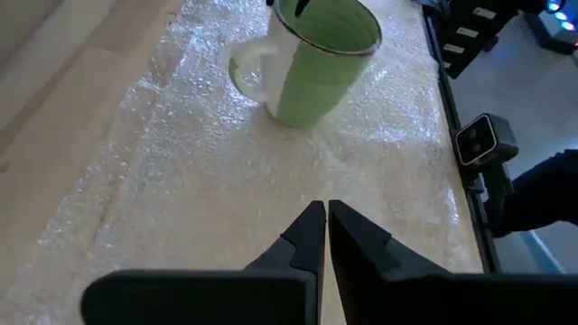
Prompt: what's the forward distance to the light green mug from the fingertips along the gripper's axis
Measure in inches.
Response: 4.6 in

